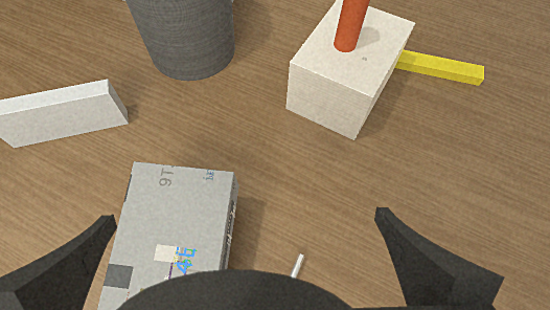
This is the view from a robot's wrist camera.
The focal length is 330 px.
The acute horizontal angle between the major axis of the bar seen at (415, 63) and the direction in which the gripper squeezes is 18°.
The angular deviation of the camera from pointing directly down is 30°.
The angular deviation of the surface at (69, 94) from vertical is 89°.
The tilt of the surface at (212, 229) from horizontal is 10°.
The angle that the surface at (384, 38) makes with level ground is 0°.
